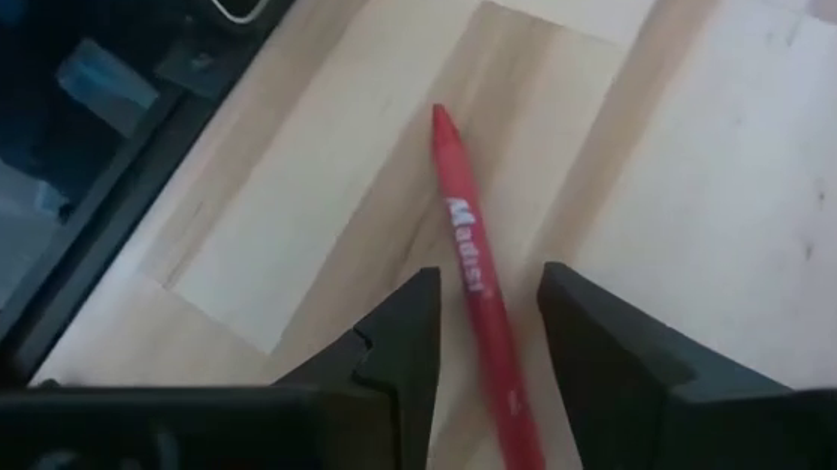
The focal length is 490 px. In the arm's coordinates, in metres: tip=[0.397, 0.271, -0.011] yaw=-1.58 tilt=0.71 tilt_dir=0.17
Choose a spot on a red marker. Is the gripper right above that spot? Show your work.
Red marker: pixel (474, 263)
Going straight down, the gripper lands at: (493, 286)
Offset right in the image ≈ -0.004 m
Offset up in the image ≈ 0.005 m
Image right, in the arm's axes = (cos(yaw), sin(yaw)) = (cos(-1.58), sin(-1.58)) = (-0.009, -1.000)
Image up, in the arm's axes = (-sin(yaw), cos(yaw)) = (1.000, -0.009)
Move = offset right · image right + offset up · image up = -0.004 · (-0.009, -1.000) + 0.005 · (1.000, -0.009) = (0.005, 0.004) m
New position = tip + move = (0.397, 0.271) + (0.005, 0.004) = (0.402, 0.275) m
Distance to move = √(0.005² + 0.004²) = 0.006 m
Lined up (within 0.02 m)? 0.006 < 0.02, so yes
